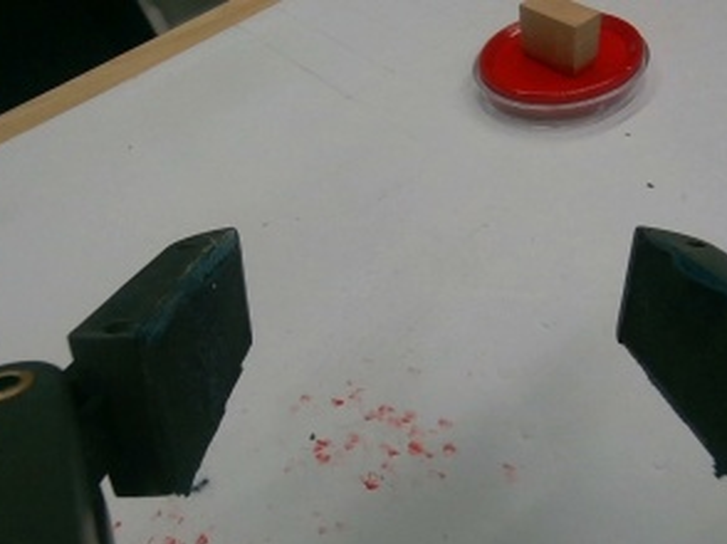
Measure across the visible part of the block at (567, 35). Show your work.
Actual span ≈ 3.6 cm
Edges: (522, 35), (599, 35)
Span in the image = 599 − 522 = 77 px
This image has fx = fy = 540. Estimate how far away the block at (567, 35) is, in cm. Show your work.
Depth = focal length × actual span ÷ span in the image = 540 × 3.6 ÷ 77 = 25.2 cm
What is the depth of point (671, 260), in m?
0.09
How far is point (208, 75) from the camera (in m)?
0.34
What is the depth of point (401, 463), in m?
0.16
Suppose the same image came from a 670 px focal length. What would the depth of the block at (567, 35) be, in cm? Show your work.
Depth = focal length × actual span ÷ span in the image = 670 × 3.6 ÷ 77 = 31.3 cm
